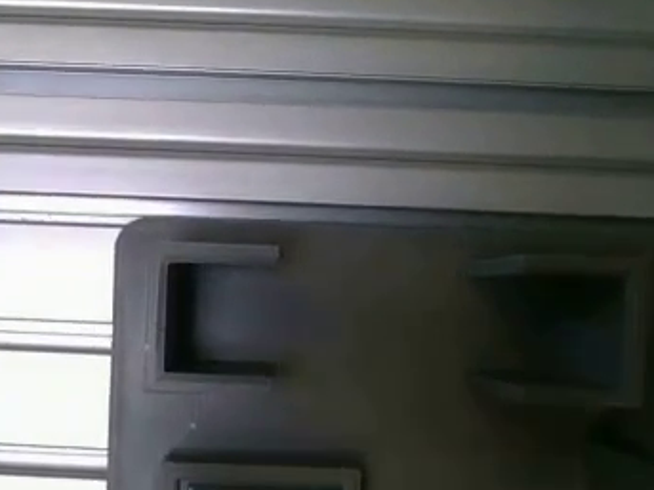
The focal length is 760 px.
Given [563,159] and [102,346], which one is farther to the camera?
[563,159]

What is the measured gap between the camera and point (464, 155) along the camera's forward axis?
0.803 ft

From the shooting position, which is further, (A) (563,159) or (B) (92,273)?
(A) (563,159)

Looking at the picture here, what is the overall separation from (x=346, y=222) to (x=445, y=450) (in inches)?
3.00

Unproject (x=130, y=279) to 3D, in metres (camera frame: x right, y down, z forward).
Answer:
(-0.059, 0.010, 0.222)

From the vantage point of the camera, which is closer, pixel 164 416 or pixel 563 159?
pixel 164 416

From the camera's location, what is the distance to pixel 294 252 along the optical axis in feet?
0.75

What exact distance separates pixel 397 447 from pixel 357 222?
0.07 metres

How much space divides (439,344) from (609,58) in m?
0.10

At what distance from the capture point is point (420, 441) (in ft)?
0.75

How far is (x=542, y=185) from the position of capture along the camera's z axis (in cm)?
24.6

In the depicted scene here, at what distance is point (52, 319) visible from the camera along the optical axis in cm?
22.5

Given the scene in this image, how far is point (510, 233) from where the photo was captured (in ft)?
0.79

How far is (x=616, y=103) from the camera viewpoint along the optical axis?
0.825ft

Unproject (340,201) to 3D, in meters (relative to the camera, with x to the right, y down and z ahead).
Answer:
(0.004, -0.013, 0.238)

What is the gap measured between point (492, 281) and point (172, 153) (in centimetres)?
10.5

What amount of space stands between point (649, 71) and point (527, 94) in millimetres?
38

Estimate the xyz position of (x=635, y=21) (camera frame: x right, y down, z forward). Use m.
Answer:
(0.094, -0.068, 0.253)

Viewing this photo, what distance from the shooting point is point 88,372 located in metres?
0.23

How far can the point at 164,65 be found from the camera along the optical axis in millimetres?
234

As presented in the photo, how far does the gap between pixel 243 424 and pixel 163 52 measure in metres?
0.12
